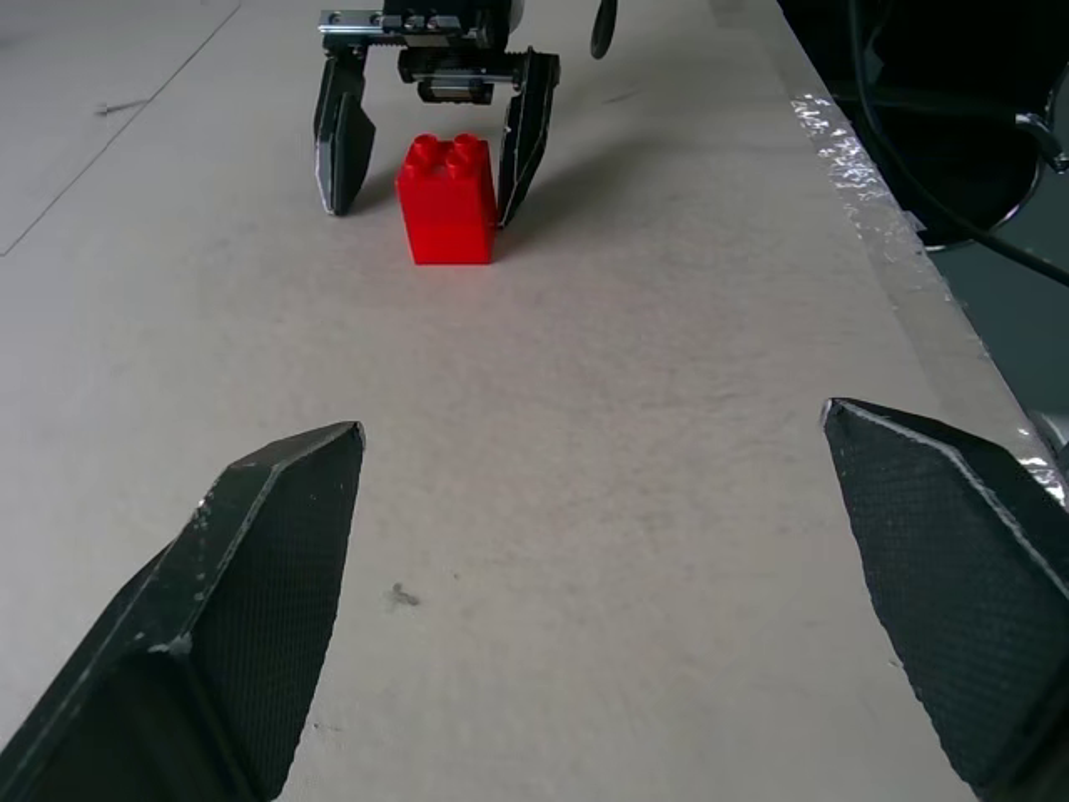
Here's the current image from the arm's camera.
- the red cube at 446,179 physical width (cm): 3.5
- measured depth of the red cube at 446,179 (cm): 23.5
